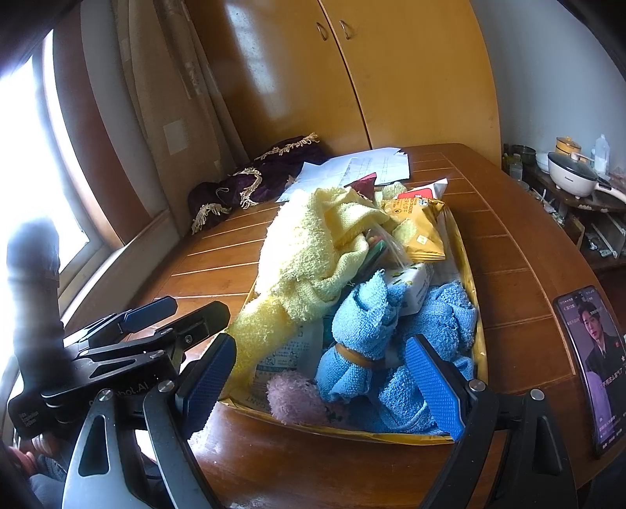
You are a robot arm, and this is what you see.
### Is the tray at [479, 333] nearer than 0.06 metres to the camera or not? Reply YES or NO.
NO.

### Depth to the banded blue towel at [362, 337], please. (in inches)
Close to 4.8 inches.

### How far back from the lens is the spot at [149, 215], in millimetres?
Looks like 468 millimetres.

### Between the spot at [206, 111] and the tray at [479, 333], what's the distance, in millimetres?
About 765 millimetres, straight-line.

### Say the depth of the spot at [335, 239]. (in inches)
Its depth is about 5.8 inches.

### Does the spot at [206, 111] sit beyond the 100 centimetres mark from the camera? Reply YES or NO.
NO.

